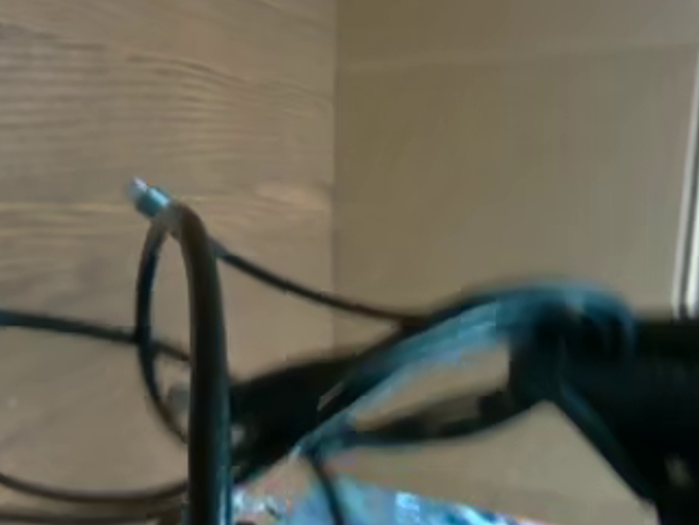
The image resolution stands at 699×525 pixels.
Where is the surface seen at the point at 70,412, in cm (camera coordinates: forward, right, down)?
(52.6, -21.8, 11.8)

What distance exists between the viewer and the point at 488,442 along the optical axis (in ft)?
3.291

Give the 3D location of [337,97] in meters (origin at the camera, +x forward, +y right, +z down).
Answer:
(1.018, -0.021, -0.229)

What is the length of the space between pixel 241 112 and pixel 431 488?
60.2cm

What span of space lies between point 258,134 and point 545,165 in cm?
36.5

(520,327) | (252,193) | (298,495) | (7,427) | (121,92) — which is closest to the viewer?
(520,327)

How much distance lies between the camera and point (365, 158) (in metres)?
1.014

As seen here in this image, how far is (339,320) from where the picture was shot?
3.457 feet

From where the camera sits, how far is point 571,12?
912 mm

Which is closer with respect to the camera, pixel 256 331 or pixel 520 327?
pixel 520 327

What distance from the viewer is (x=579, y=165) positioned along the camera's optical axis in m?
0.925

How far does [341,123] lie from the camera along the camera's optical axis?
1021mm

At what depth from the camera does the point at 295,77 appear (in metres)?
0.888

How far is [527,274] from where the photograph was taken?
95.9 centimetres

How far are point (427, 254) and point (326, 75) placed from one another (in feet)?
0.909

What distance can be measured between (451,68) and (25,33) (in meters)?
0.613

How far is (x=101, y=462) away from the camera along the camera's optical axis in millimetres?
564

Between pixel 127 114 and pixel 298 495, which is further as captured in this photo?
pixel 298 495

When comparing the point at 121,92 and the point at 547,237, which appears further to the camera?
the point at 547,237

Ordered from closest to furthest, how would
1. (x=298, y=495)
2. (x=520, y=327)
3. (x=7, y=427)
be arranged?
1. (x=520, y=327)
2. (x=7, y=427)
3. (x=298, y=495)

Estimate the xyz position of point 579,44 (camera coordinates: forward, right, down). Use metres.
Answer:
(0.913, 0.265, -0.255)

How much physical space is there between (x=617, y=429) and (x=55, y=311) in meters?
0.404

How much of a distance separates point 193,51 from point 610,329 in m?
0.545
